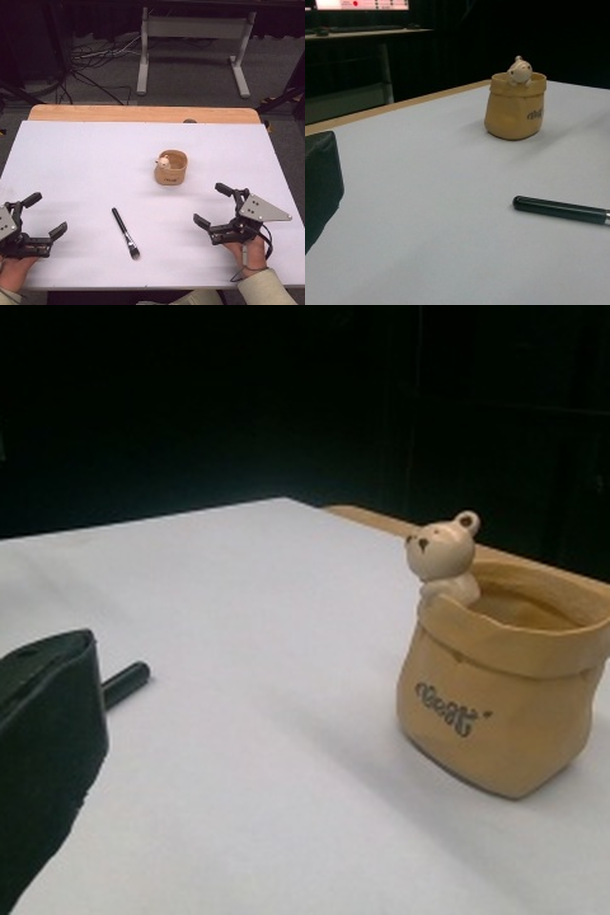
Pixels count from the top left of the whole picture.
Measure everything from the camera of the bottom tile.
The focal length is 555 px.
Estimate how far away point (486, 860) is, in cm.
20.0
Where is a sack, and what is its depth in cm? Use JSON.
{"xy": [506, 682], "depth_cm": 20.7}
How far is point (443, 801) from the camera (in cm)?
22.7
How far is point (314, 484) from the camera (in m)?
1.555
